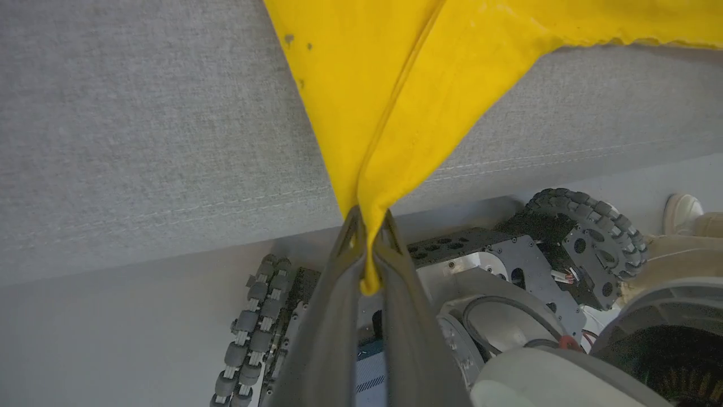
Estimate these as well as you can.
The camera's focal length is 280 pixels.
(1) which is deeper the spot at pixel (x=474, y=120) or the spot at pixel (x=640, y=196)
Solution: the spot at pixel (x=640, y=196)
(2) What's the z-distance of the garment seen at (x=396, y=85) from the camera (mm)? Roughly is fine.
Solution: 125 millimetres
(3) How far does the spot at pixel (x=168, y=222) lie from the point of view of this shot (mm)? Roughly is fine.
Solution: 146 millimetres
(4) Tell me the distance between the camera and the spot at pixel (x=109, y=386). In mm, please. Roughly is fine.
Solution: 417 millimetres
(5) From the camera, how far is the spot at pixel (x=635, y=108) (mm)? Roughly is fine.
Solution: 196 millimetres
